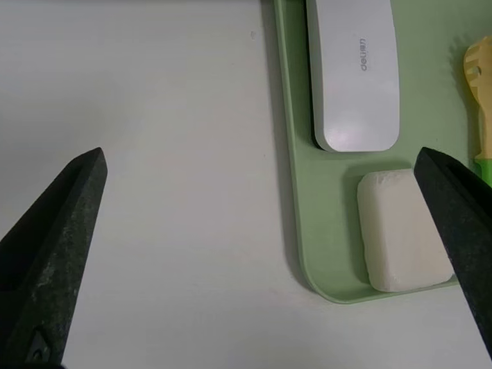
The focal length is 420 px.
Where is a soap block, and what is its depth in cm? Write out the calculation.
Position in the image: (405, 255)
Endpoints: (388, 171), (414, 288)
Span in the image = √((414 - 388)² + (288 - 171)²) = 120 px
True span ≈ 8.4 cm
Depth = focal length × true span / span in the image = 420 × 8.4 / 120 = 29.4 cm
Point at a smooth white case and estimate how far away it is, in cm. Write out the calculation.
Position in the image: (351, 32)
Endpoints: (310, 63), (396, 57)
Span in the image = √((396 - 310)² + (63 - 57)²) = 86 px
True span ≈ 6.2 cm
Depth = focal length × true span / span in the image = 420 × 6.2 / 86 = 30.3 cm
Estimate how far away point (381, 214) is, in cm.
28.8
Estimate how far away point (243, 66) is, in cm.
30.3
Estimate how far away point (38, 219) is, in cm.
9.0
